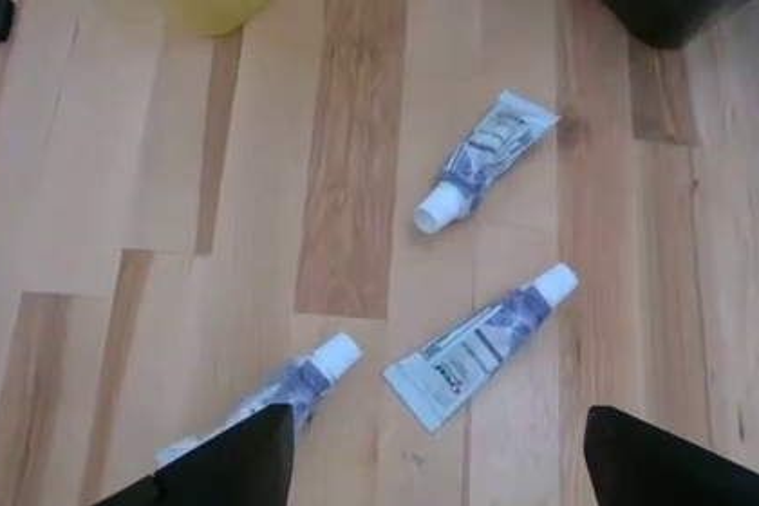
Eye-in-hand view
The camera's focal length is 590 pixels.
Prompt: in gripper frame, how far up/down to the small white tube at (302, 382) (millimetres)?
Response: Shift 58 mm down.

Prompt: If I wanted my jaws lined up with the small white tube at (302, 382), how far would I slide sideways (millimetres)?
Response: Approximately 48 mm left.

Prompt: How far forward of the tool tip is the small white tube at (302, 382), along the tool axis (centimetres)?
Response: Approximately 14.1 cm.

